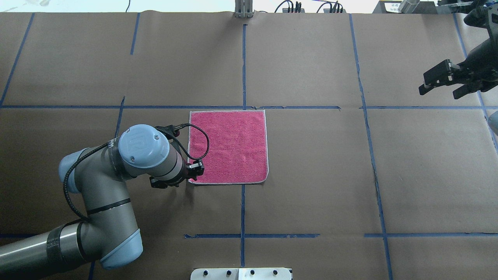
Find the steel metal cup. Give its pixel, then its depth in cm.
(406, 6), 107.7 cm
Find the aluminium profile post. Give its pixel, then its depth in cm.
(244, 8), 99.2 cm
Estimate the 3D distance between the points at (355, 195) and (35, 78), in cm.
111.2
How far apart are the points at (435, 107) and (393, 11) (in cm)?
44.3
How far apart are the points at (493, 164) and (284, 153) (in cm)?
64.0
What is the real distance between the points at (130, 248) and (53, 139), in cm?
57.9
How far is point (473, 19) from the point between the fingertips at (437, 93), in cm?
17.1
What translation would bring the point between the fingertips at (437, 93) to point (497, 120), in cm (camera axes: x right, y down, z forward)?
-3.9, 7.8, -19.7
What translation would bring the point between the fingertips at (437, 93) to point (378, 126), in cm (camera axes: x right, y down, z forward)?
-2.8, 6.8, 23.6
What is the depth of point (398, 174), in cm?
82.0
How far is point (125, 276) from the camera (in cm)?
71.4
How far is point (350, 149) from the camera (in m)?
0.851
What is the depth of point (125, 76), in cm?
93.3
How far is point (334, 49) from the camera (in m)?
0.981
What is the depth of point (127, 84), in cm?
92.4
